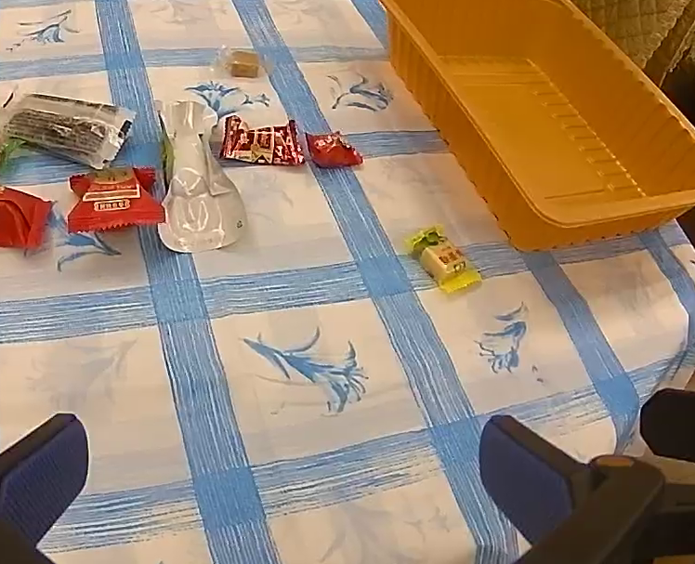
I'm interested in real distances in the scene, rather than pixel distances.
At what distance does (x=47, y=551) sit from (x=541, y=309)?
31.4 cm

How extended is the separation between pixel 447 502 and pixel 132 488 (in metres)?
0.152

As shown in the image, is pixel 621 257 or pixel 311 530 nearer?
pixel 311 530

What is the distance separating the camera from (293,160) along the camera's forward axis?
448 mm

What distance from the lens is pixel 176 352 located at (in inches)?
13.58

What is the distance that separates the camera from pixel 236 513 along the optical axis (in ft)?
0.985

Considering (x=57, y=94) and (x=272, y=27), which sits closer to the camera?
(x=57, y=94)

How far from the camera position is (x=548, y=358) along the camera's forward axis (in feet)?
1.322

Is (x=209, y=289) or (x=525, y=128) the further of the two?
(x=525, y=128)

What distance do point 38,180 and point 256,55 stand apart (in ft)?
0.663

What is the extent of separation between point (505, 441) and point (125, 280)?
0.924 feet

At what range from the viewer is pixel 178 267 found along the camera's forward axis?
378mm

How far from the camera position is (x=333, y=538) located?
0.997 ft

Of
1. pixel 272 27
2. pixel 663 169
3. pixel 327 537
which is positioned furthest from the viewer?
pixel 272 27

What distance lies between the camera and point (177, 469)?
12.06 inches

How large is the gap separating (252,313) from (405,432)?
104mm

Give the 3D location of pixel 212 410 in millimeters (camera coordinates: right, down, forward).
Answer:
(-65, 63, 330)

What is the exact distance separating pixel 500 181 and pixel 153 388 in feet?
0.826

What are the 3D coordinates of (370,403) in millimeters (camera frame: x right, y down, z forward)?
(12, 63, 355)

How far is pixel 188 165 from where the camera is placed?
398mm

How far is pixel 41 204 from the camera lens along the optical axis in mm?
369

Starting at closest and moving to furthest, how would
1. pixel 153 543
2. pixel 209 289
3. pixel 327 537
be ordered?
pixel 153 543
pixel 327 537
pixel 209 289

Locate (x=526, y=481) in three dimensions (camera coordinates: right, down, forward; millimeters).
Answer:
(33, 36, 118)
